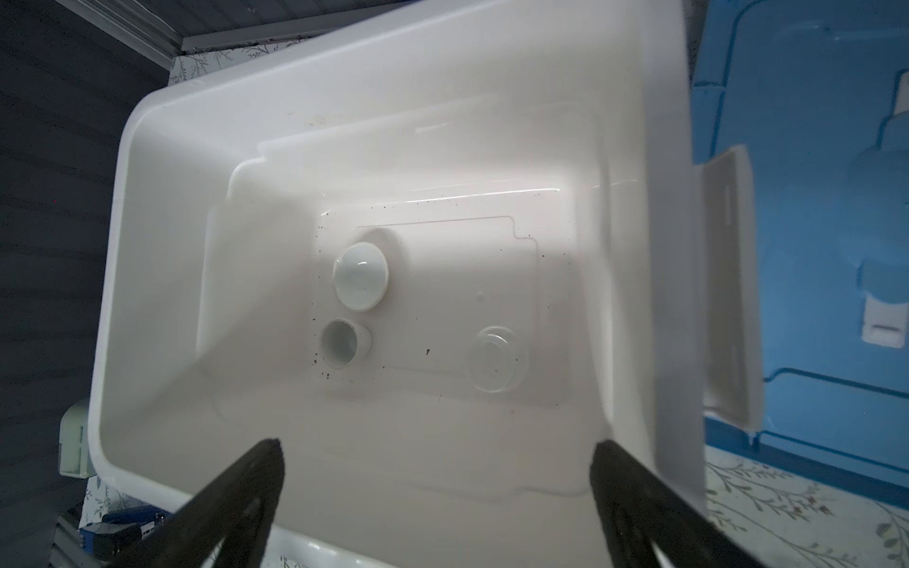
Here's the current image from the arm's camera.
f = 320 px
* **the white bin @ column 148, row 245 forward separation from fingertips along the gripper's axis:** 15 centimetres
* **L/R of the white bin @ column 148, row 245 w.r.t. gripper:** left
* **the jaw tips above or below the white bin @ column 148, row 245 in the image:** below
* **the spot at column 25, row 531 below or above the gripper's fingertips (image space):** below
